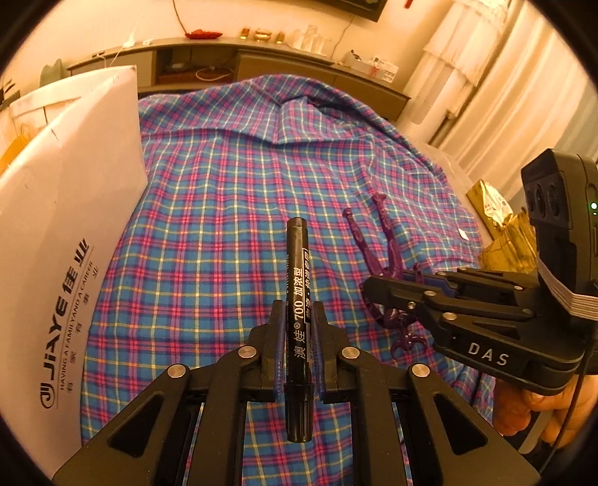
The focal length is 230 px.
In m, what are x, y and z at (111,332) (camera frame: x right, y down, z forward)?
(-0.125, 0.057, 0.111)

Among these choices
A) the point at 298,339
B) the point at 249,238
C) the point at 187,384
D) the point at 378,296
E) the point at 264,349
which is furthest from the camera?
the point at 249,238

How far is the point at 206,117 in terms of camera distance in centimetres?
27.9

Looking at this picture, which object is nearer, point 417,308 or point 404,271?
point 417,308

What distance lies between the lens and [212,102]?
272 millimetres

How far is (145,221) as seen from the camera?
16.2 cm

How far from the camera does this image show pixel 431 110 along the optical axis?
1.247 m

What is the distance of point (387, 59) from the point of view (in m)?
1.228

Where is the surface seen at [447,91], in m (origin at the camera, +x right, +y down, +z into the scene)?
(1.089, -1.115, 1.085)

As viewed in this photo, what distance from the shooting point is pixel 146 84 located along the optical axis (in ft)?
2.835

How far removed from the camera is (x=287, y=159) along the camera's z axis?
0.855 ft

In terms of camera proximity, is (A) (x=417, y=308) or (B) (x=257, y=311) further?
(B) (x=257, y=311)

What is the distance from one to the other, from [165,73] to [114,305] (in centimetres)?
150.1

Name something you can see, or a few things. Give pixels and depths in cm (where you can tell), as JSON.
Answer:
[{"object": "white container", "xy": [64, 209]}, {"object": "plaid cloth", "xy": [232, 232], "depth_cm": 18.6}, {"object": "black marker", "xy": [297, 284], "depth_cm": 12.7}]

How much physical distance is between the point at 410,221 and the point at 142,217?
288mm

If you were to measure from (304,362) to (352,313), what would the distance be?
7.6 cm

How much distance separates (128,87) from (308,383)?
0.216 meters

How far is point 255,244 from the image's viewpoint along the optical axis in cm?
18.5
